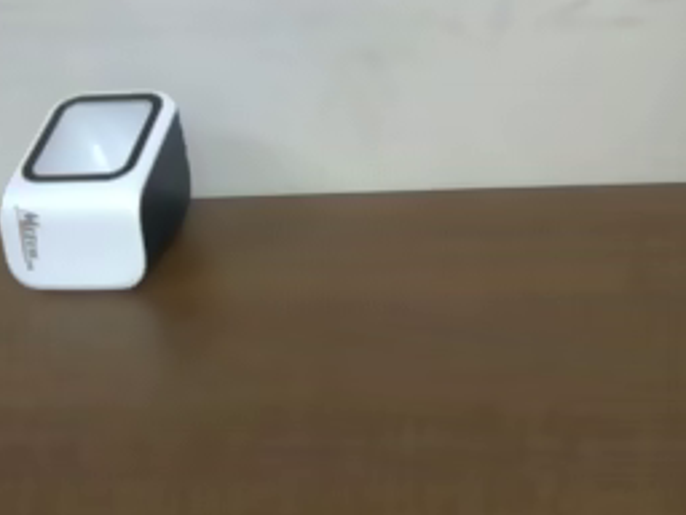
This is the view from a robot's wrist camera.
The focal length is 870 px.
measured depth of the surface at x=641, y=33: 0.556m
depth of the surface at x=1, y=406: 0.449m
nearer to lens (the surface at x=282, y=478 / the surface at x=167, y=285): the surface at x=282, y=478
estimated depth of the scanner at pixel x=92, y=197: 0.525m
